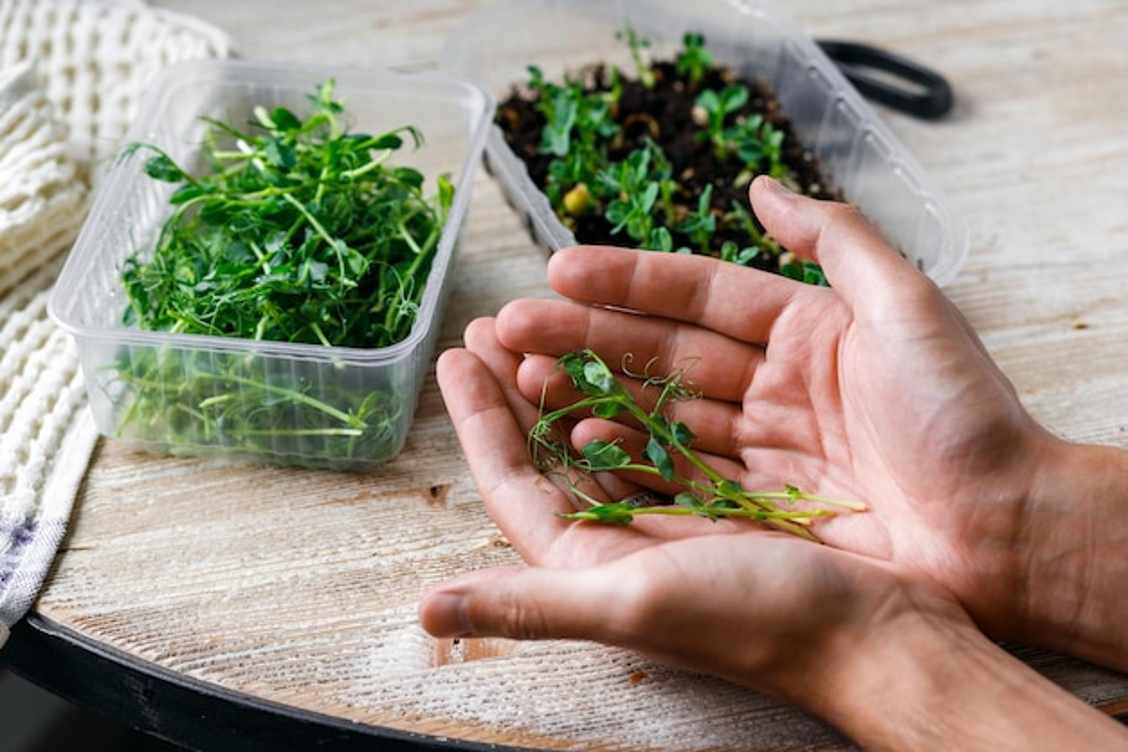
Operator: For a two-finger grasp, how wide is the clear plastic container at 242,368?
Robot: 14.4 cm
Operator: How far into the scene is the clear plastic container at 242,368, counting from the camera?
Robot: 71.5 cm
